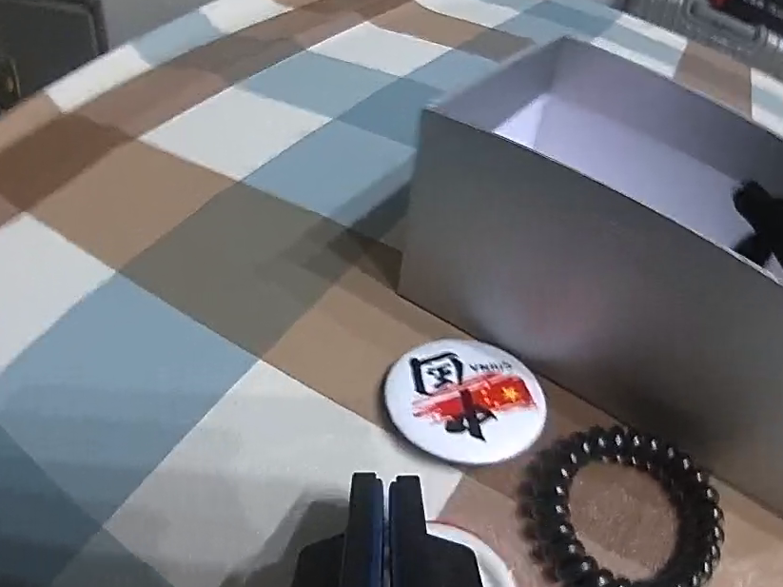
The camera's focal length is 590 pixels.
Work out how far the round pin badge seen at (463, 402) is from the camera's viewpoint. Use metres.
Close to 0.147m.
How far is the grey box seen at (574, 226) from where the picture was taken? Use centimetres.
Roughly 12.8cm from the viewpoint.
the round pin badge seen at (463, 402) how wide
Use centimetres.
Maybe 4.2cm.
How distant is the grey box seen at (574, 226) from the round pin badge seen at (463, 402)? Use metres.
About 0.052m.
